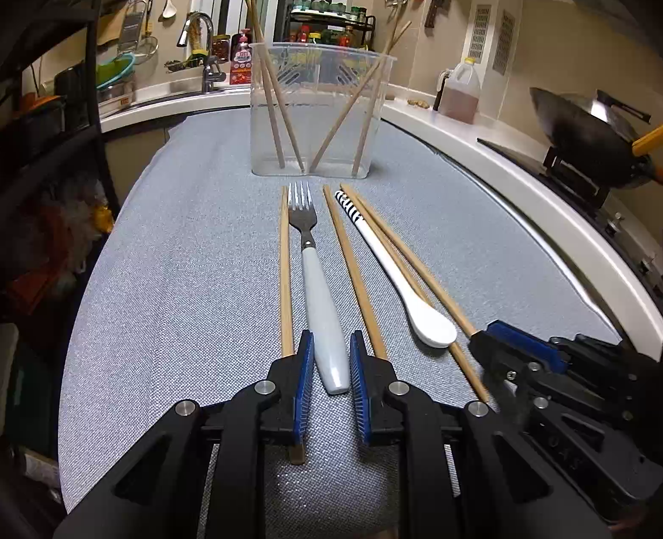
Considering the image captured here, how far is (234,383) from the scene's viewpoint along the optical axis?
113 millimetres

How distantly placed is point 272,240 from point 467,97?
2.883 feet

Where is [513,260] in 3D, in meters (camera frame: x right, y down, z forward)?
(0.188, -0.010, 0.223)

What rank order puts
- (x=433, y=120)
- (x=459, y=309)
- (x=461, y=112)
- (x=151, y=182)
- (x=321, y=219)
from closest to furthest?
(x=459, y=309) → (x=321, y=219) → (x=151, y=182) → (x=433, y=120) → (x=461, y=112)

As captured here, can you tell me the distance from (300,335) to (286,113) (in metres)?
0.23

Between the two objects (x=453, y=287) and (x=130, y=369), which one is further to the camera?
(x=453, y=287)

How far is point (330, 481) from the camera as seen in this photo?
0.279 feet

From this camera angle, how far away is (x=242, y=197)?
9.48 inches

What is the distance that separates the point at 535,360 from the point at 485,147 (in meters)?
0.45

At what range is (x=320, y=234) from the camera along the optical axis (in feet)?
0.69

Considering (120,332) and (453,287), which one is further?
(453,287)

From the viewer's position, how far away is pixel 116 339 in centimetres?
11.4

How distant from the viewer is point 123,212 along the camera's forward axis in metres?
0.21

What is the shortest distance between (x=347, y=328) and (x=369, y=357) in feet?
0.16

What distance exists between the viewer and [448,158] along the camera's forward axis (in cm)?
41.3

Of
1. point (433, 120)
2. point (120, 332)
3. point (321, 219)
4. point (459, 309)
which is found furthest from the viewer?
point (433, 120)

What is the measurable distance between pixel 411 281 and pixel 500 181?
10.78 inches

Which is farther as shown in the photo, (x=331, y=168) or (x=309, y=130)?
(x=331, y=168)

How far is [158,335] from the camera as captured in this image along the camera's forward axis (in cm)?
12.1

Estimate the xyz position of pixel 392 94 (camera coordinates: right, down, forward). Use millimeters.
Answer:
(241, -692, 847)

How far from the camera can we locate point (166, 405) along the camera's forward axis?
0.10 metres

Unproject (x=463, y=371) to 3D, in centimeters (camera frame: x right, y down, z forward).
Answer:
(7.8, 6.0, 13.1)

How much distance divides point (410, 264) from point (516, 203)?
237 millimetres
